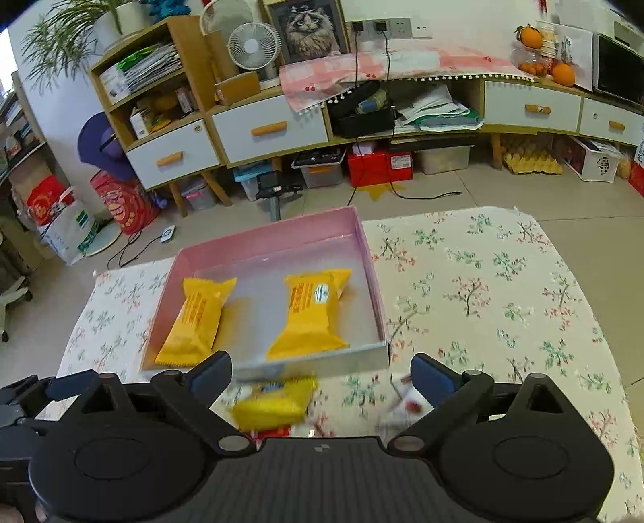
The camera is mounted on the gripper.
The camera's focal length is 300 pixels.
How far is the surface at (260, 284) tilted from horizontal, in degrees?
2°.
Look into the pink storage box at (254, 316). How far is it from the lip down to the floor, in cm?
5 cm.
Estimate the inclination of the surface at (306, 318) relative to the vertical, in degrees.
86°.
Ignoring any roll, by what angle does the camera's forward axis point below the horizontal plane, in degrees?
43°.
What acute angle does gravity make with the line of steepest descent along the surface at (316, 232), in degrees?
6°.
